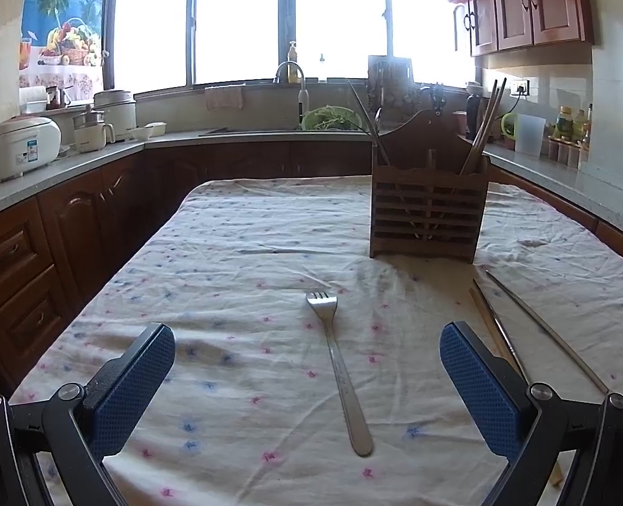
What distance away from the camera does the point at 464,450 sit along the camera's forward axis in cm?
16.2

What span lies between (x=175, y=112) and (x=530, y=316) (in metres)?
2.078

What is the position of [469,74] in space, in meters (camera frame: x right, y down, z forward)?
(1.090, -1.192, 1.774)

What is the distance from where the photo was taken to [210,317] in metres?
0.291

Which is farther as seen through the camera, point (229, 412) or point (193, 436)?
point (229, 412)

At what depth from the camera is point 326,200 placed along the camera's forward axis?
0.613 m

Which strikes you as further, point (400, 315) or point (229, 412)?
point (400, 315)

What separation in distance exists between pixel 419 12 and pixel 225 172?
5.514ft

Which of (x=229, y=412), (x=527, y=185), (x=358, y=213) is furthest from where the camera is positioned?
(x=527, y=185)

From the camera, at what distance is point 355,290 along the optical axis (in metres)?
0.333

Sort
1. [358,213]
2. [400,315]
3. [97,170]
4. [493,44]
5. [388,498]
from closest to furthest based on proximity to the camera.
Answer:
[388,498], [400,315], [358,213], [97,170], [493,44]

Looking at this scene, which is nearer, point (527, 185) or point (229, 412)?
point (229, 412)

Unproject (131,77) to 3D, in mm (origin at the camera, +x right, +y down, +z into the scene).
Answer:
(-1296, -1245, 1817)

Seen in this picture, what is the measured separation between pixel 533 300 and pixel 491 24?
1.568 m

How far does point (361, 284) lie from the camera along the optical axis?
13.50 inches

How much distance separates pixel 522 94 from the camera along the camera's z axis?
136.8cm

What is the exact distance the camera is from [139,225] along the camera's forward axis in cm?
136.6

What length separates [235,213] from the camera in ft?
1.832

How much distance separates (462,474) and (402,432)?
52mm

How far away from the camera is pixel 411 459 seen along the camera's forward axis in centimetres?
16.3

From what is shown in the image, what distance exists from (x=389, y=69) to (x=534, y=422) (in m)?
1.830

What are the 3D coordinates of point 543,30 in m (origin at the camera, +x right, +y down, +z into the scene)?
(0.901, -0.823, 0.767)

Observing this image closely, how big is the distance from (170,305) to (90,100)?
83.88 inches
